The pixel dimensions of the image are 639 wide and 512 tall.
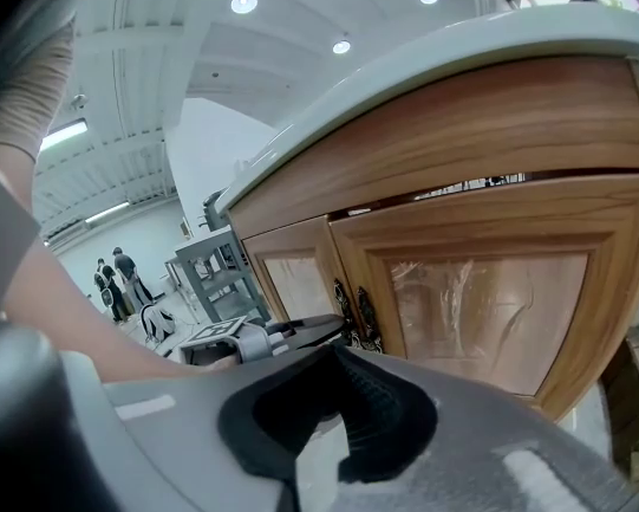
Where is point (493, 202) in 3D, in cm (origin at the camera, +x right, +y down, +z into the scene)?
(10.4, -3.2, 7.6)

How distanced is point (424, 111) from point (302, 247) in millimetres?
187

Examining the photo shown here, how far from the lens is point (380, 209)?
13.4 centimetres

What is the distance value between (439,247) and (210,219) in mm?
2578

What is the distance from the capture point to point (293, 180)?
0.183m

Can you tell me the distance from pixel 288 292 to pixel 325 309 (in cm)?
9.4

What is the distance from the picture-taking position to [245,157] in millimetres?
3040

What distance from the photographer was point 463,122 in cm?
6.8

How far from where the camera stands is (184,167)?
209.1 cm

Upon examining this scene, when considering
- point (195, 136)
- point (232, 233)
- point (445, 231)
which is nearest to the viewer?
point (445, 231)

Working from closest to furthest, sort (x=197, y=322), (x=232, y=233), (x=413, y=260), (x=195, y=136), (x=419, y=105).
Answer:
(x=419, y=105), (x=413, y=260), (x=232, y=233), (x=197, y=322), (x=195, y=136)

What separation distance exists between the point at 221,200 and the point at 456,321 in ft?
1.270

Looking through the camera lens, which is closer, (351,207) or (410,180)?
(410,180)

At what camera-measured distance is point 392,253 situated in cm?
14.4

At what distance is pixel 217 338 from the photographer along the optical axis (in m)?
0.146

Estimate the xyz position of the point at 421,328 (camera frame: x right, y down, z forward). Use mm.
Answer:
(104, 75, 158)

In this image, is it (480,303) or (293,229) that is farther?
(293,229)

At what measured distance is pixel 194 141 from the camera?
221.3cm

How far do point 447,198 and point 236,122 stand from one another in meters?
4.203

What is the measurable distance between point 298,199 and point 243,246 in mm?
227

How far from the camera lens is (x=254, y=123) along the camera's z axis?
3.235 metres

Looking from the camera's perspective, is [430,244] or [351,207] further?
[351,207]

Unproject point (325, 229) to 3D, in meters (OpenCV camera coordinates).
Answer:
(0.006, -0.027, 0.185)
